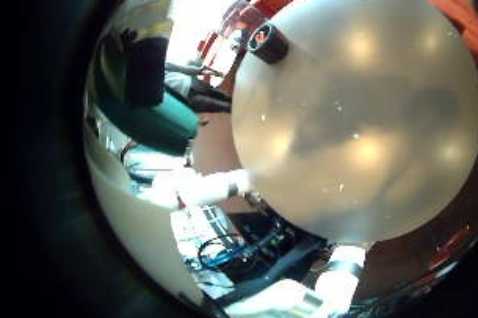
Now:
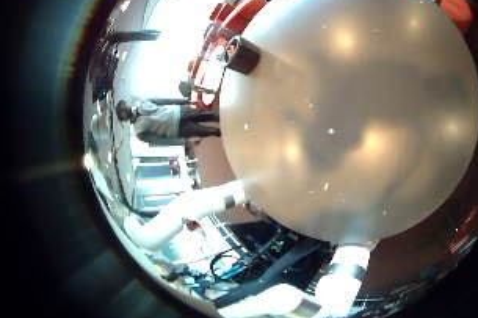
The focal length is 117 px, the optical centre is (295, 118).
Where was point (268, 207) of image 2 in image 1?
[273, 200]
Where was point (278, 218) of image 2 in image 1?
[281, 213]
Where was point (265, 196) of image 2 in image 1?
[272, 189]
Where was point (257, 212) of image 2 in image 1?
[257, 203]
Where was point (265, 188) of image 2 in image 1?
[275, 181]
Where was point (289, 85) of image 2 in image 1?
[318, 84]
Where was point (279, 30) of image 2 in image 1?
[313, 27]
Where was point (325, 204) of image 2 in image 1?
[336, 203]
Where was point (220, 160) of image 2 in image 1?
[217, 144]
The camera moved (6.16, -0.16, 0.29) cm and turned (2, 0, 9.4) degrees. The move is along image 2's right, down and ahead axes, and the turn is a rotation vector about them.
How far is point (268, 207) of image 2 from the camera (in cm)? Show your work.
Match in image 1: (273, 200)
Lens distortion: too large to triangulate
Depth by eye ≈ 30.9 cm
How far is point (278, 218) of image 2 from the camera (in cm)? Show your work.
Match in image 1: (281, 213)
Lens distortion: too large to triangulate
Depth by eye ≈ 28.7 cm
